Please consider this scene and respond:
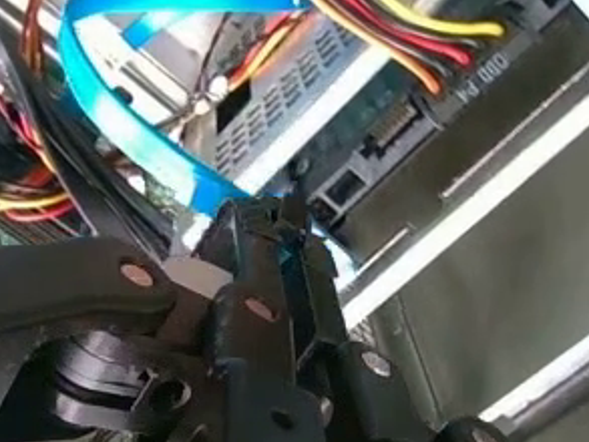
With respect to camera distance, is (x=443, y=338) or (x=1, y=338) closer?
(x=1, y=338)

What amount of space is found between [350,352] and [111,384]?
1.56 inches

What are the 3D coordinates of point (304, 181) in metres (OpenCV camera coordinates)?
(0.002, -0.008, 0.181)

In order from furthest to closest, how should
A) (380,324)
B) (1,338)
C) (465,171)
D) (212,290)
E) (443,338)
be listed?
(380,324), (443,338), (465,171), (212,290), (1,338)

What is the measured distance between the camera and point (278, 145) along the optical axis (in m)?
0.181

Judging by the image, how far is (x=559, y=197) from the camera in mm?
264

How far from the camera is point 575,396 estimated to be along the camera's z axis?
18.6 cm

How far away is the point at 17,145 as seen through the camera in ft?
0.873

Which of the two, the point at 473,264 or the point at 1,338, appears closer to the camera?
the point at 1,338

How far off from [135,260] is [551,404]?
0.118 m

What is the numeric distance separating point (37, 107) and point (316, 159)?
4.16 inches

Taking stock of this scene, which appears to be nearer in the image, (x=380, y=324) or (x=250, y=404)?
(x=250, y=404)

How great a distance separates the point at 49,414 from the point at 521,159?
0.117 meters

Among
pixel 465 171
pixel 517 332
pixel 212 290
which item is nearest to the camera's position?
pixel 212 290

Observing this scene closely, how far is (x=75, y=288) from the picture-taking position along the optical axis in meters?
0.099

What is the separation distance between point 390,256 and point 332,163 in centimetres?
2.7

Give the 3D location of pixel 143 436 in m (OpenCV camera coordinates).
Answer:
(-0.021, 0.030, 0.106)

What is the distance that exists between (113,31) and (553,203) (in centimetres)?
15.0

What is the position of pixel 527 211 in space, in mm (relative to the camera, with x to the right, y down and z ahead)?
(76, -2, 274)

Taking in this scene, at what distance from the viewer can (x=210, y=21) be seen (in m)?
0.304

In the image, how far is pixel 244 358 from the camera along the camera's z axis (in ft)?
0.338

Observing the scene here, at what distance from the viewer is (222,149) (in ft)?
0.720

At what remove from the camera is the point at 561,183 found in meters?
0.268
